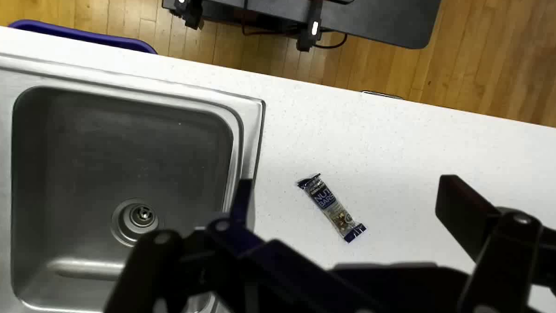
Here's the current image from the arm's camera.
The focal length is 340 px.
* **farther target (the point at (x=107, y=245), the bar at (x=332, y=208)):** point at (x=107, y=245)
* **closer to viewer the sink at (x=120, y=141) vs the point at (x=344, y=28):** point at (x=344, y=28)
* **camera-to-point at (x=330, y=67) distance (millimetres):** 1445
* **range to the point at (x=425, y=16) (millimetres):** 561
